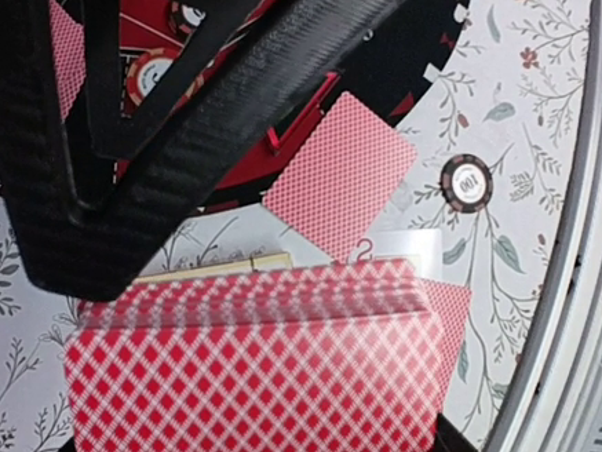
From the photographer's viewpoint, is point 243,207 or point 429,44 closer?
point 243,207

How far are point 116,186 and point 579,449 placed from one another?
1.342 ft

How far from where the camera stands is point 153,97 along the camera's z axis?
15.0 cm

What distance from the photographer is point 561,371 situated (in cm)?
31.2

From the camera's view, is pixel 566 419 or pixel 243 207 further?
pixel 566 419

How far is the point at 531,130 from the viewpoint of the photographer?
0.313m

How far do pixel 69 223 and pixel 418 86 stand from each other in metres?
0.277

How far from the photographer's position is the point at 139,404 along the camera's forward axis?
67mm

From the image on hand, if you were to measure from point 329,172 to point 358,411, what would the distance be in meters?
0.218

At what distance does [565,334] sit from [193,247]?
0.905 ft

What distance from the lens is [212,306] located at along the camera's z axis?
2.93 inches

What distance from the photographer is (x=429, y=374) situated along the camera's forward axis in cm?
7.9

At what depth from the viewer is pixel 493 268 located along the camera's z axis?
304 mm

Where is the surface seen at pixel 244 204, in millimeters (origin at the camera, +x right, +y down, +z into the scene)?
(-33, -13, 275)

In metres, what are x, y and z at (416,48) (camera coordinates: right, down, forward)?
(0.080, -0.119, 0.297)

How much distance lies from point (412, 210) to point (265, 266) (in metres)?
0.103

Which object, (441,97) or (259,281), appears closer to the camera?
(259,281)

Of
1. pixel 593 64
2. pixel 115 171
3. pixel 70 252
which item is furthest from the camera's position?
pixel 593 64

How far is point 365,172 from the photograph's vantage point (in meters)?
0.289

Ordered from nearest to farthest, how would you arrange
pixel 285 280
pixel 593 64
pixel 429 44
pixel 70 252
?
pixel 70 252
pixel 285 280
pixel 429 44
pixel 593 64

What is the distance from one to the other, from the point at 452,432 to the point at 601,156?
0.337 metres

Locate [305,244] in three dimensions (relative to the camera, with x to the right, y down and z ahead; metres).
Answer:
(0.002, 0.011, 0.283)

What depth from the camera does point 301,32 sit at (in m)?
0.051
